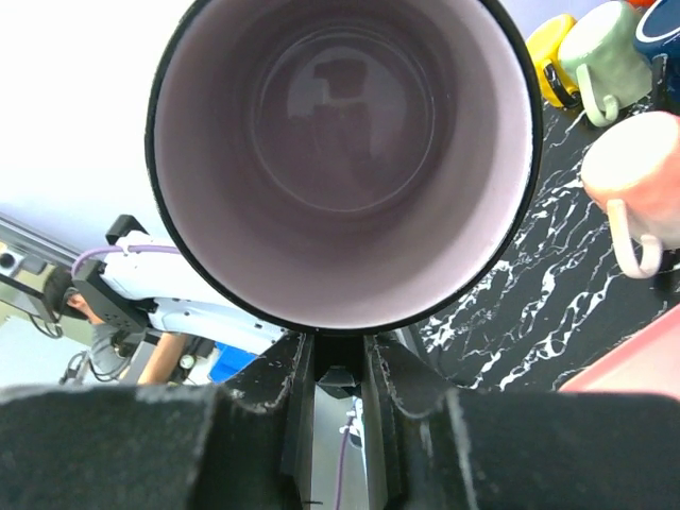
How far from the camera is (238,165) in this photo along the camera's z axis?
0.395ft

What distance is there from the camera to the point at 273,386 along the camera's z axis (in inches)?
3.08

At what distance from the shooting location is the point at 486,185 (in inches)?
4.14

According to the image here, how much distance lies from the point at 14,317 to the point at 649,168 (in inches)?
104.95

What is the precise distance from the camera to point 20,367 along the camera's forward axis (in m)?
1.91

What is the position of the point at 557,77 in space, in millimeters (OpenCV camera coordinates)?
(273, -234, 528)

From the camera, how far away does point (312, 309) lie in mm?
108

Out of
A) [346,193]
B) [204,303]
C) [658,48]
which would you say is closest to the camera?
[346,193]

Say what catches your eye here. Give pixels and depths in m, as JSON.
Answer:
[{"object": "pink mug", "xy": [648, 175], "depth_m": 0.309}]

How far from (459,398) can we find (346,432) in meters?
0.60

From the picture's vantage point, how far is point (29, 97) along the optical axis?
63.8cm

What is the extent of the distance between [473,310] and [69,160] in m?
0.68

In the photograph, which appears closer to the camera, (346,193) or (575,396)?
(575,396)

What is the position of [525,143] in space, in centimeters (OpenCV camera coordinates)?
(3.9, -2.5, 9.0)

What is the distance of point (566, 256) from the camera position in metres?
0.45

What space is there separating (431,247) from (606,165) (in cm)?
30.6

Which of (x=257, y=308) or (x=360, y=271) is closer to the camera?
(x=257, y=308)

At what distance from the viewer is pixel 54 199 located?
0.72m
